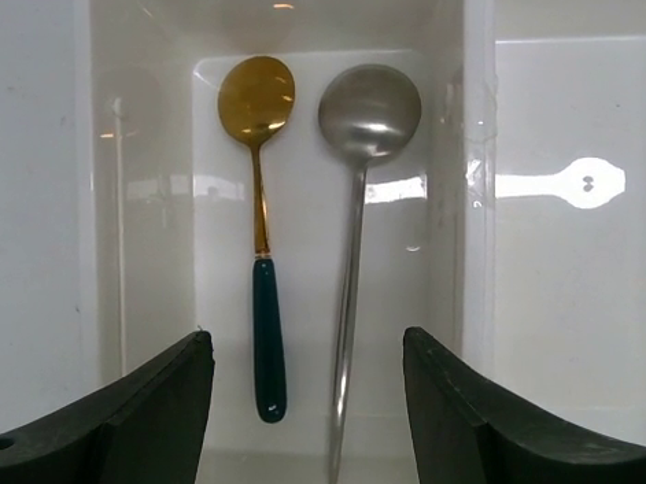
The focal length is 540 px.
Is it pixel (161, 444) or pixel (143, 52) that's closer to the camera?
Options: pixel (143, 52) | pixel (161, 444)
pixel (161, 444)
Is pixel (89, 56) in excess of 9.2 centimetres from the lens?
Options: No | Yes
Yes
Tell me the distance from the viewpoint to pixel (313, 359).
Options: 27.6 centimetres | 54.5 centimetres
27.6 centimetres
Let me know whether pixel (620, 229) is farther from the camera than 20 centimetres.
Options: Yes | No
Yes
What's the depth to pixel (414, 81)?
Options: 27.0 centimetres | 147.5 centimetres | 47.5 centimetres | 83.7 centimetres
27.0 centimetres
